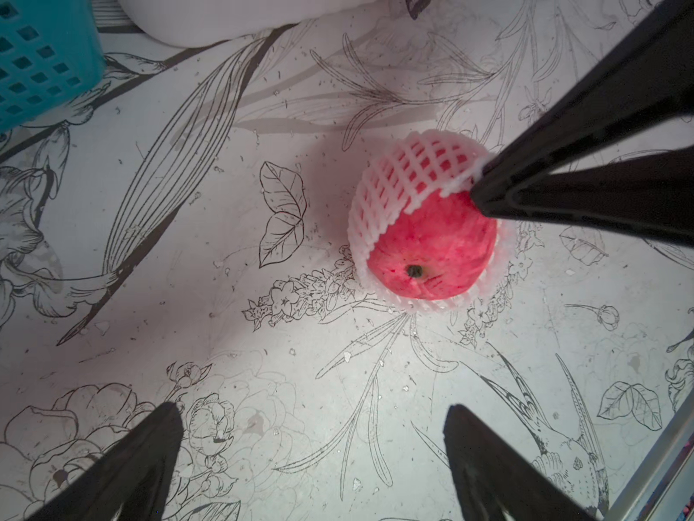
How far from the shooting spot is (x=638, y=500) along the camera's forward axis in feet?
0.845

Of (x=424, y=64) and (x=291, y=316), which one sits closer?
(x=291, y=316)

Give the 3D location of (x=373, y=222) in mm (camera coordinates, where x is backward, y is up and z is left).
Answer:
(-144, 17, -12)

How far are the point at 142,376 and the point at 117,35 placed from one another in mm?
199

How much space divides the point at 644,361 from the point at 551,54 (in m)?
0.256

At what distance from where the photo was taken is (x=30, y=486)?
5.37 inches

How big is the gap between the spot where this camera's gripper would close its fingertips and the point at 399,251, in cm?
7.8

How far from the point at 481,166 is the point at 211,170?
152mm

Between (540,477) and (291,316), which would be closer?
(540,477)

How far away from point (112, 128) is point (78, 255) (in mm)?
75

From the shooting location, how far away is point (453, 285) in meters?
0.149

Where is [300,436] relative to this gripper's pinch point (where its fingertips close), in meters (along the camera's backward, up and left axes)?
(-0.087, -0.054, 0.019)

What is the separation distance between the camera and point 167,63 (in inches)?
6.89

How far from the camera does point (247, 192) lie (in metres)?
0.184

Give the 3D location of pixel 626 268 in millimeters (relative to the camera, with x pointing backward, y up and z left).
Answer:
(-277, -6, -235)

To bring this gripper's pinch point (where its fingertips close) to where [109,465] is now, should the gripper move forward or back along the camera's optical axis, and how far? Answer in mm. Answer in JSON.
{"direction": "back", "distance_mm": 32}

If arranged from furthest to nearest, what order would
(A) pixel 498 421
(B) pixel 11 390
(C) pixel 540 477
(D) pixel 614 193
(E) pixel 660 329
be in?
(E) pixel 660 329 > (A) pixel 498 421 > (B) pixel 11 390 > (D) pixel 614 193 > (C) pixel 540 477

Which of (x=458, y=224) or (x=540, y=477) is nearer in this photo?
(x=540, y=477)

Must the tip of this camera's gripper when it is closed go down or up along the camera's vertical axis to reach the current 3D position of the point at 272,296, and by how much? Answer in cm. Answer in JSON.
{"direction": "up", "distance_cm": 2.7}

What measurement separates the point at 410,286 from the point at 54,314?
0.196 meters

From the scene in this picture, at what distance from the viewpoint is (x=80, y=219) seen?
6.01 inches

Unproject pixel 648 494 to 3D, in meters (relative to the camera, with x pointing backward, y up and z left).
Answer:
(-0.261, -0.172, -0.234)

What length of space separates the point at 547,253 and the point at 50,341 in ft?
1.127

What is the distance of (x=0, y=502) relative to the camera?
0.433ft

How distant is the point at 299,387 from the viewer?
18.4 cm

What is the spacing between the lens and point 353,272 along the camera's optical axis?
7.93 inches

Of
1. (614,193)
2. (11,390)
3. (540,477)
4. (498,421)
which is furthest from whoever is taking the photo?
(498,421)
